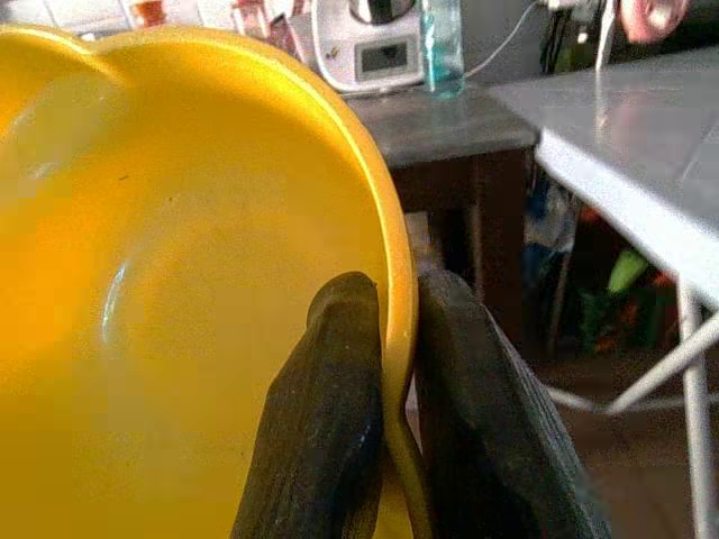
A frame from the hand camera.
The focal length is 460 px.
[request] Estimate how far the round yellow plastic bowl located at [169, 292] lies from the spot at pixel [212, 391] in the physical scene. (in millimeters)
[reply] About 33 mm.
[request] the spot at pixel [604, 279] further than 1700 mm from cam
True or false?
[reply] False.
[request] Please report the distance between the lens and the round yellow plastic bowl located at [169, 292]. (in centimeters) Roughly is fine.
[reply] About 14 cm.
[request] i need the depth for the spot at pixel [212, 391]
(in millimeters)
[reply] About 132 mm.
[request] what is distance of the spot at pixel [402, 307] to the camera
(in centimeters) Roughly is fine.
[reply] About 7 cm.
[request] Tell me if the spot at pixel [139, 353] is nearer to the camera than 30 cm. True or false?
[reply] True.
